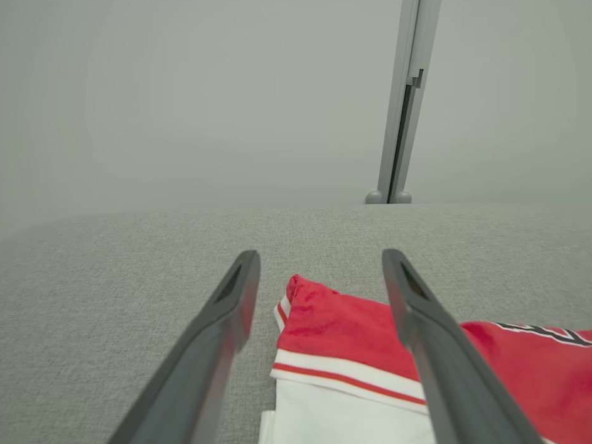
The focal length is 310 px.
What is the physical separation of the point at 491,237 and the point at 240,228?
11.09 inches

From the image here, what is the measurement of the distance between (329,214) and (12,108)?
0.697 meters

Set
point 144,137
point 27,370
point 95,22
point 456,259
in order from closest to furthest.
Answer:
1. point 27,370
2. point 456,259
3. point 95,22
4. point 144,137

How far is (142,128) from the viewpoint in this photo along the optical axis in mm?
672

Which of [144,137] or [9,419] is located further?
[144,137]

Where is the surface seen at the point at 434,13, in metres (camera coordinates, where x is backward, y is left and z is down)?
(-0.556, -0.260, -0.393)

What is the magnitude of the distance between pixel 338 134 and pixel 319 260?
1.480 ft

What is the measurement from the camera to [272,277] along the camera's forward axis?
26.9 cm

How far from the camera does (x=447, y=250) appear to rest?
0.966 ft

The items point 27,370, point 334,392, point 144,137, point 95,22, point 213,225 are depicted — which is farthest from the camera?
point 144,137

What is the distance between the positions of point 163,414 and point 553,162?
92.3cm

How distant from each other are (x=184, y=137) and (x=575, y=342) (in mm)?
704

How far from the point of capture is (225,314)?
0.078 meters

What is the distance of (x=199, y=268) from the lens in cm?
28.9

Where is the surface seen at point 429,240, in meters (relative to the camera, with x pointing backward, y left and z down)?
(-0.313, -0.143, 0.020)

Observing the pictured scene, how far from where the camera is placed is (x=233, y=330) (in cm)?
7.9

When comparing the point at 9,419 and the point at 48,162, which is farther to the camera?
the point at 48,162

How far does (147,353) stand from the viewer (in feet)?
0.684

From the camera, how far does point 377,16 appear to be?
1.853 feet

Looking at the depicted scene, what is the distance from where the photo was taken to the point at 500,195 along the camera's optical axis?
73.0 cm

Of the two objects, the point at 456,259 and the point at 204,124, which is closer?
the point at 456,259

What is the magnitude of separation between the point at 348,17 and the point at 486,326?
58.7cm

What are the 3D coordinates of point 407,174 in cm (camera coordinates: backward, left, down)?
(-71.7, -26.8, -11.4)
